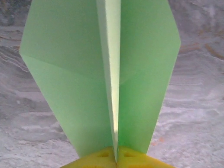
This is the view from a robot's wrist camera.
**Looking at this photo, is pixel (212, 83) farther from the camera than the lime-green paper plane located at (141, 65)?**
Yes

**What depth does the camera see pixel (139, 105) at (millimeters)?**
Close to 77 mm.

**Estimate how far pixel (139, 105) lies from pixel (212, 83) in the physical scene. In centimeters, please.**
Just about 10 cm.

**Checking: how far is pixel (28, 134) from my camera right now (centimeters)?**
Pixel (28, 134) sits about 13 cm away.

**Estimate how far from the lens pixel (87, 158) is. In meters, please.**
The camera is 0.07 m from pixel (87, 158).

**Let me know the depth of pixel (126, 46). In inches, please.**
Pixel (126, 46) sits about 3 in away.

